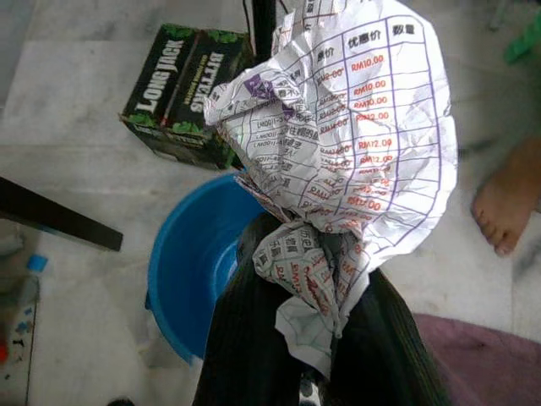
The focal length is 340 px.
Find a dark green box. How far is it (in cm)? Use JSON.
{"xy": [188, 59], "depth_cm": 63.2}
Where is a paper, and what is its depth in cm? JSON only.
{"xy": [339, 127], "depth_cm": 6.7}
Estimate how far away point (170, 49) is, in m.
0.647
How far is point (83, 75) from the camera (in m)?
0.827
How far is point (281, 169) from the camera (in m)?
0.074
